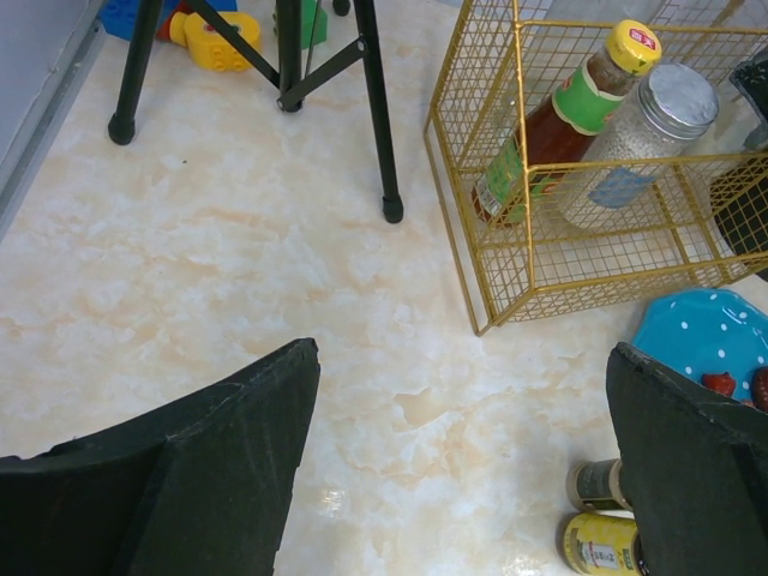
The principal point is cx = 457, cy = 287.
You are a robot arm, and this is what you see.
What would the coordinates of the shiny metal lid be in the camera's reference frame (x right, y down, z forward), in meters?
(0.151, -0.125, 0.351)

